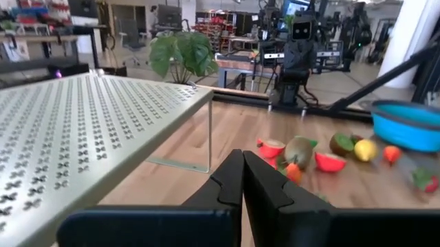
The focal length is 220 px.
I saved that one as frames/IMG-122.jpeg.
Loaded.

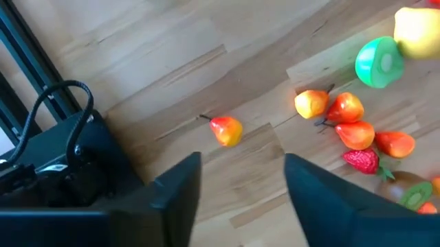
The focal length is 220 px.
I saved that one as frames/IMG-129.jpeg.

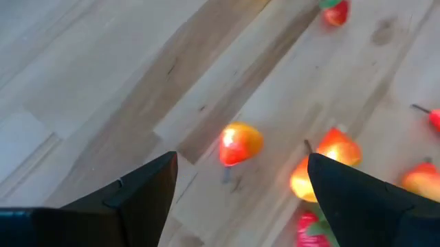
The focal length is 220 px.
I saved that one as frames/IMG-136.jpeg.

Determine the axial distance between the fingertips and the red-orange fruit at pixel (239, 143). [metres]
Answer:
about 0.049 meters
